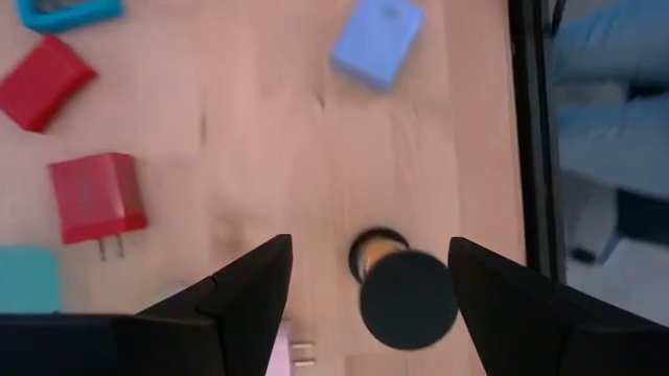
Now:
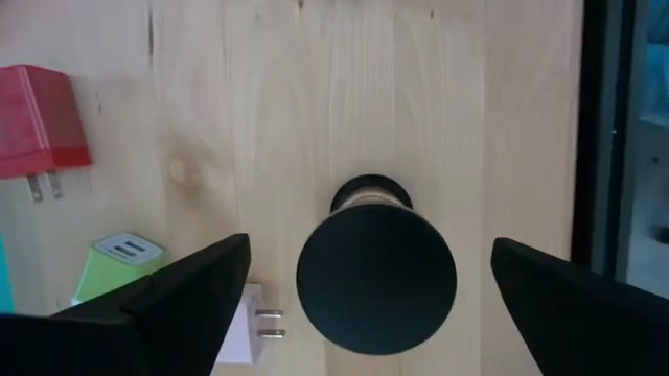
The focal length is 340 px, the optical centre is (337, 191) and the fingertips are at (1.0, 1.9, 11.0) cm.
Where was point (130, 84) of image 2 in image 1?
[185, 164]
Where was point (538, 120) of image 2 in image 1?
[494, 179]
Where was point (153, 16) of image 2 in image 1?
[206, 112]
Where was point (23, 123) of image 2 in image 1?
[104, 198]
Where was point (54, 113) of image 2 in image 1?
[126, 188]
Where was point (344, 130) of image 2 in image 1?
[356, 193]
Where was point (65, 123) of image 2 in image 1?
[132, 196]
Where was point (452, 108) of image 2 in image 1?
[434, 173]
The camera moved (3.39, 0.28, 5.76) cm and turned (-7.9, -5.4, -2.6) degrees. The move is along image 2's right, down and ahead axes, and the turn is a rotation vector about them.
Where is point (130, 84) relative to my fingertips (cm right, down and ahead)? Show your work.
In image 1: (185, 164)
Lens distortion: small
With the camera's turn undone = (185, 164) rotated by (7.9, 5.4, 2.6) degrees = (222, 112)
Parallax in x = 222 - 130 = 92 px
Pixels from centre = 222 - 337 = -115 px
Depth = (focal length * move right - pixels from centre * move ahead) / parallax = (340 * 3.39 - (-115) * 5.76) / 92 = (1152.6 - (-662.4)) / 92 = 1815 / 92 = 19.7 cm
Right of the camera: about -12.2 cm
Down from the camera: about -6.3 cm
Offset = (right, down, depth) - fingertips = (-12.2, -6.3, 19.7) - (1.0, 1.9, 11.0) = (-13.2, -8.2, 8.7) cm
Between the fingers? no
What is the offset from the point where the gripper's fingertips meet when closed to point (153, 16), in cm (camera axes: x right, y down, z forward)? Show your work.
In image 1: (206, 112)
Lens distortion: small
With the camera's turn undone = (206, 112) rotated by (7.9, 5.4, 2.6) degrees = (242, 59)
Parallax in x = 242 - 153 = 89 px
Pixels from centre = 242 - 337 = -95 px
Depth = (focal length * move right - pixels from centre * move ahead) / parallax = (340 * 3.39 - (-95) * 5.76) / 89 = (1152.6 - (-547.2)) / 89 = 1699.8 / 89 = 19.1 cm
Right of the camera: about -10.5 cm
Down from the camera: about -10.0 cm
Offset = (right, down, depth) - fingertips = (-10.5, -10.0, 19.1) - (1.0, 1.9, 11.0) = (-11.5, -11.9, 8.1) cm
Between the fingers? no
